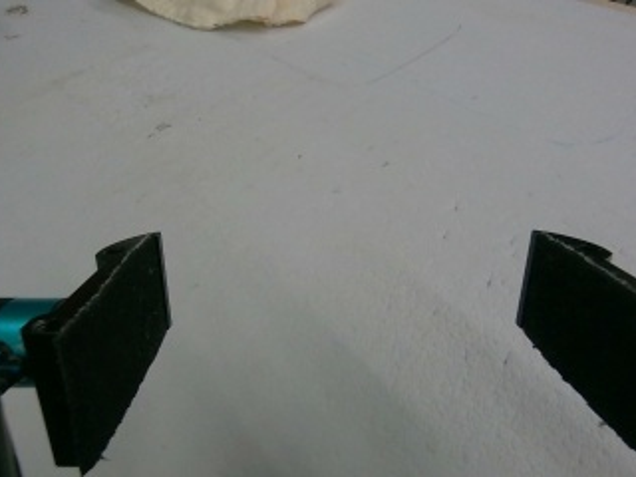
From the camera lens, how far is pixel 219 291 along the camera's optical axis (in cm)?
17.0

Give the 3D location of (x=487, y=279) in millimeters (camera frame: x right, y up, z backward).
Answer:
(68, -16, -176)

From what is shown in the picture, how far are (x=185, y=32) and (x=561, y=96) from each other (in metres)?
0.264

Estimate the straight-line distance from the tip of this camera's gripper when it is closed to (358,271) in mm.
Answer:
66

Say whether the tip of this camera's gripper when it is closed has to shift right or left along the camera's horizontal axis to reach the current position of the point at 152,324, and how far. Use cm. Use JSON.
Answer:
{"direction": "left", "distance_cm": 3.8}

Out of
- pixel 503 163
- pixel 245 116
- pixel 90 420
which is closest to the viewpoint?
pixel 90 420

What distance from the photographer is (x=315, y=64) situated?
0.954 feet

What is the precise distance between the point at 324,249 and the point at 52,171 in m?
0.149

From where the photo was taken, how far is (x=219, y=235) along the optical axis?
189mm

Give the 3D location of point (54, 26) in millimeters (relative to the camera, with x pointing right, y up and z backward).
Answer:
(-209, 168, -330)

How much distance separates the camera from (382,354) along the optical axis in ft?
0.503

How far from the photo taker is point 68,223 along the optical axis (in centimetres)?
19.3

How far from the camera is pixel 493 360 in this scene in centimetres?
15.3

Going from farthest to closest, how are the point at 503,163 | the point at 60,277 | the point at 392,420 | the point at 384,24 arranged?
the point at 384,24
the point at 503,163
the point at 60,277
the point at 392,420

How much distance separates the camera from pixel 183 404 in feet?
0.460

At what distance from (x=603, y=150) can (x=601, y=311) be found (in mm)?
192

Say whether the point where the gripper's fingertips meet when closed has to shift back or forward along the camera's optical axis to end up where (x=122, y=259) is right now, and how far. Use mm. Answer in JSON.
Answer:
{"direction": "back", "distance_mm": 33}

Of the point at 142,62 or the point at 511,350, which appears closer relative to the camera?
the point at 511,350

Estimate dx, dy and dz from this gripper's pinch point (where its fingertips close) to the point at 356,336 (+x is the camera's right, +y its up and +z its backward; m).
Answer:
(0.010, -0.029, -0.045)

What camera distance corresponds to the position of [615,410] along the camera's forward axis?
0.078m

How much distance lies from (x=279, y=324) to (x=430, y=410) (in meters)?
0.059

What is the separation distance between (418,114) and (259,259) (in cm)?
13.6

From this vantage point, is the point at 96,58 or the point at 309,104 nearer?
the point at 309,104

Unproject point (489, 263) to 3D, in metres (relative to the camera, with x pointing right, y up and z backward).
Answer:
(0.071, -0.010, -0.181)

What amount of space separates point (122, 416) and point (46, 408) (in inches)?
0.65

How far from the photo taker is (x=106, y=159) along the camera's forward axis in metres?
0.223
